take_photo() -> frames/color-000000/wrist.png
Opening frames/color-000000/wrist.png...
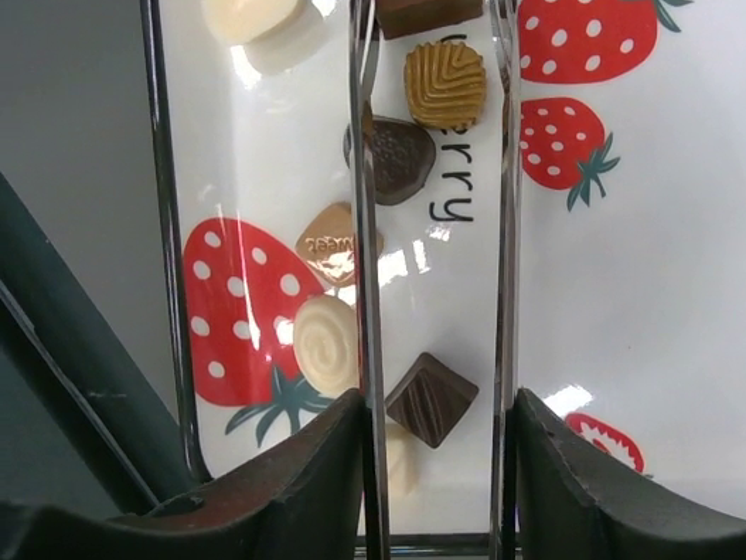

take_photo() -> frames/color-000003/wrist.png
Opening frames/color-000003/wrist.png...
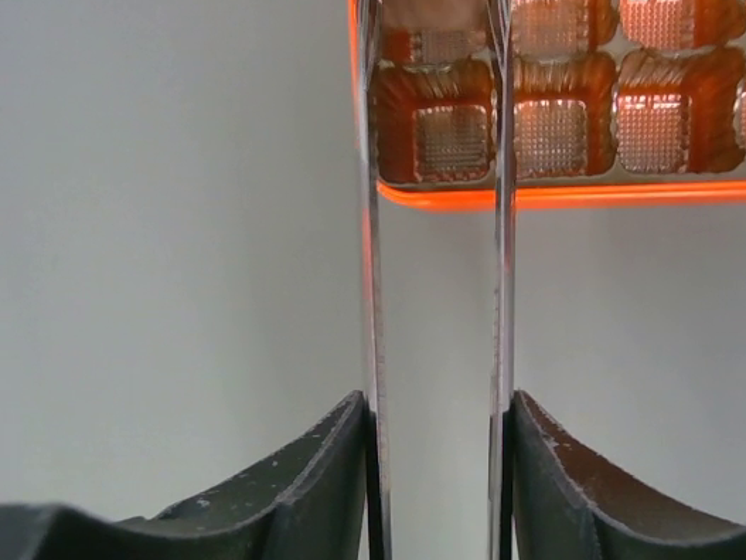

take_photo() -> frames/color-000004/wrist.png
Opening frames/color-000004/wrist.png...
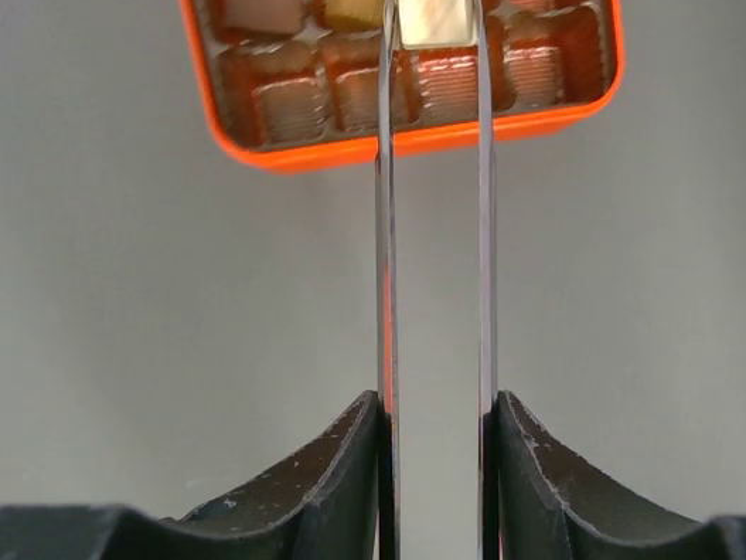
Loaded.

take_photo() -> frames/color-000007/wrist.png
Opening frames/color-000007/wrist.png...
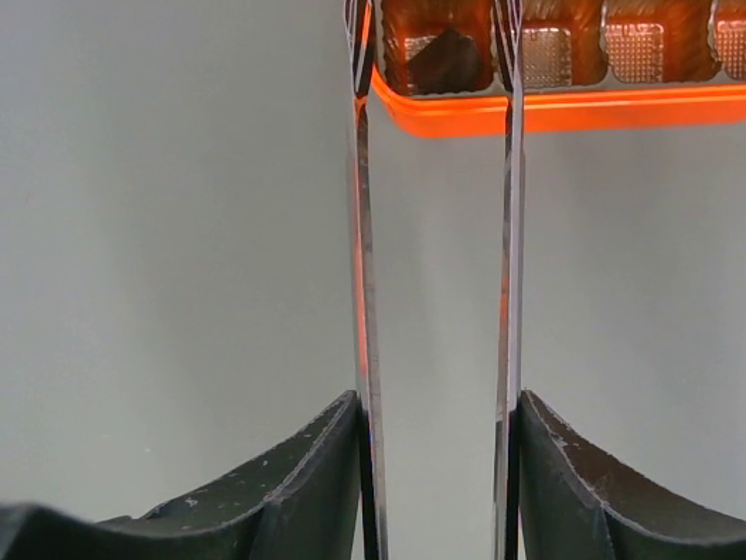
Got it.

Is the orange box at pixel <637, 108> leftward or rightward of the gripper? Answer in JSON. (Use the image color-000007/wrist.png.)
{"result": "right"}
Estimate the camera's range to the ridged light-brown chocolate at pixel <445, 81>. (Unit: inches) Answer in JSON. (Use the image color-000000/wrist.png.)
{"result_in": 7.3}
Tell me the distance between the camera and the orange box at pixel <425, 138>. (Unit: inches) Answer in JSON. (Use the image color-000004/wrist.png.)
{"result_in": 9.7}
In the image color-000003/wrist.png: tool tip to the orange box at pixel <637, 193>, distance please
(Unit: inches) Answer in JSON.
{"result_in": 4.0}
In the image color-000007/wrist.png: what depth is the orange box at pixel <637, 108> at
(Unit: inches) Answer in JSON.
{"result_in": 8.6}
